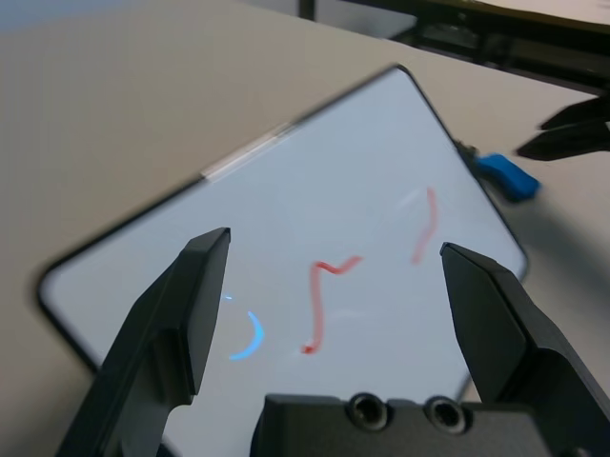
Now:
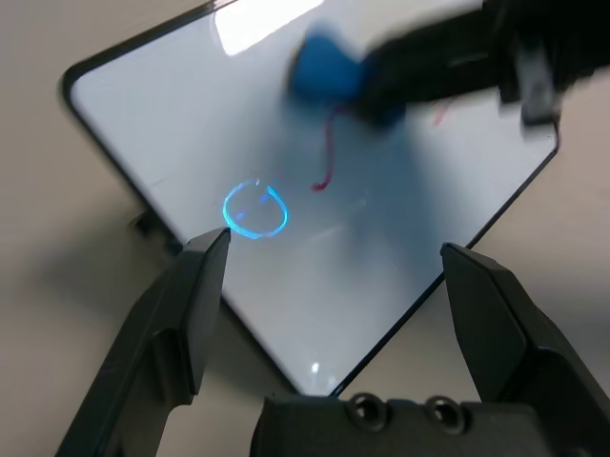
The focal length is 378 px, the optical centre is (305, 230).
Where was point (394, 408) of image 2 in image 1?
on the gripper
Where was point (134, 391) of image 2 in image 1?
on the gripper
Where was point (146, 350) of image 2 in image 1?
on the gripper
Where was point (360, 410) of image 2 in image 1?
on the gripper
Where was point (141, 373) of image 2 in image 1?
on the gripper
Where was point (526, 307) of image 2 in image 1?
on the gripper
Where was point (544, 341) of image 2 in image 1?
on the gripper
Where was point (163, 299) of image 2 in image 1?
on the gripper
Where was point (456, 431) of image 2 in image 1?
on the gripper
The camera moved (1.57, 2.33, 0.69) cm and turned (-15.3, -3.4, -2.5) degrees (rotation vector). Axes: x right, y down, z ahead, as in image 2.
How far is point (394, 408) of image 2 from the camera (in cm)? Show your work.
In image 1: it moves with the camera, so can't triangulate
Estimated depth: about 6.0 cm
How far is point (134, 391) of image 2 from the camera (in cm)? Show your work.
In image 1: it moves with the camera, so can't triangulate
Estimated depth: about 6.6 cm
